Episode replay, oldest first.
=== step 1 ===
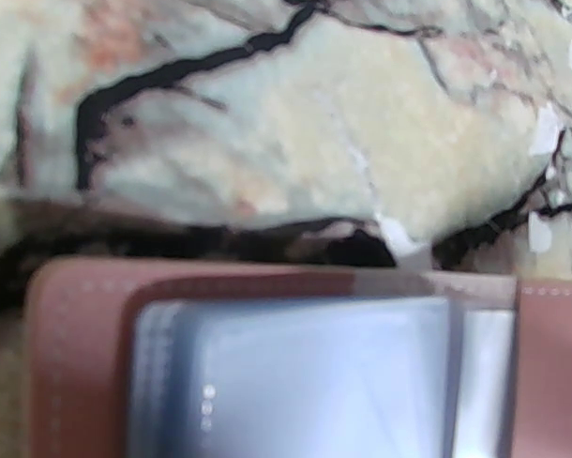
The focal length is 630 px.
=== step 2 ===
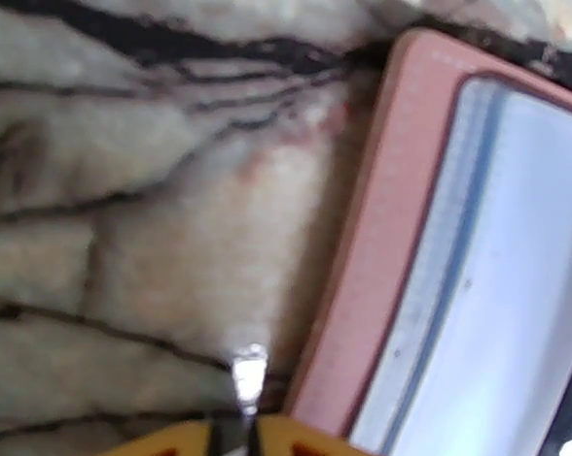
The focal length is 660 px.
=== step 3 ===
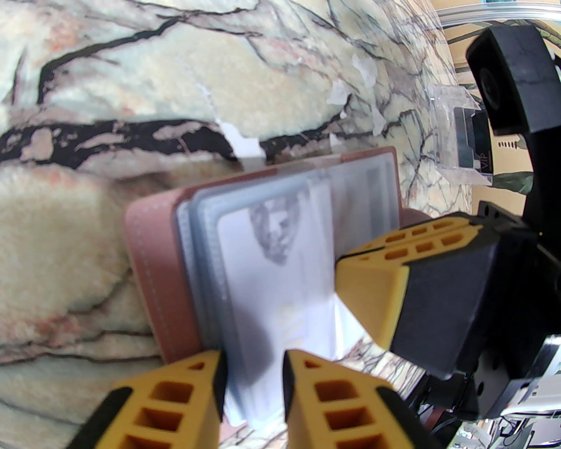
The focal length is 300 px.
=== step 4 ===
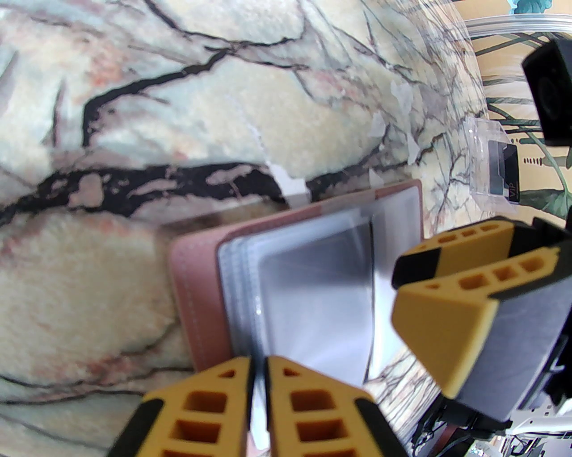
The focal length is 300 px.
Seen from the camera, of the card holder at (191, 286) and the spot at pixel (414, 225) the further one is the spot at pixel (414, 225).
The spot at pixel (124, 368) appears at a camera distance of 77 mm.
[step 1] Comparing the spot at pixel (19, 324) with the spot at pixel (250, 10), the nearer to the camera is the spot at pixel (19, 324).
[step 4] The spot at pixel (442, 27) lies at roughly 284 mm from the camera.
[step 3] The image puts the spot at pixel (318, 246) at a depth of 116 mm.
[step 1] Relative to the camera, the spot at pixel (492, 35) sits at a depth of 149 mm.
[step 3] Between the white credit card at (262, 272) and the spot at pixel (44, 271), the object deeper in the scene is the white credit card at (262, 272).
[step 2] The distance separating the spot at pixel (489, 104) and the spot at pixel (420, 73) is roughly 14 mm.
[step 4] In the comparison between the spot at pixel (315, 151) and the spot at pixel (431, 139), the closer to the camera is the spot at pixel (315, 151).
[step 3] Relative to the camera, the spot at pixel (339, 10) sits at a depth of 156 mm.
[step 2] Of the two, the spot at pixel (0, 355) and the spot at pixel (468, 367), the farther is the spot at pixel (468, 367).
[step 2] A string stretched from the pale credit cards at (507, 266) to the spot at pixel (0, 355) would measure 81 mm.
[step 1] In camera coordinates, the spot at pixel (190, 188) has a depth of 92 mm.
